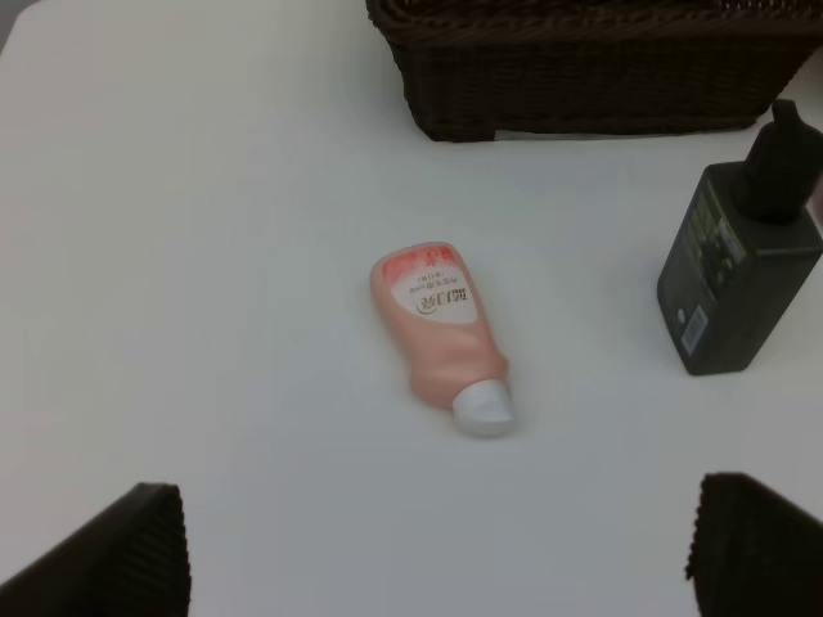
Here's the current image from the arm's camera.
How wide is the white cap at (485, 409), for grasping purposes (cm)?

2.8 centimeters

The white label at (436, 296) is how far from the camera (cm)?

41.4 centimeters

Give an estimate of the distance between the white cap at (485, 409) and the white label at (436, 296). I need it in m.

0.070 meters

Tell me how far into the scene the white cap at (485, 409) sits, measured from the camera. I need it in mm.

379 millimeters

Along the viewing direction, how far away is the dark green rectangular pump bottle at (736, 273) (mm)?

356 millimeters

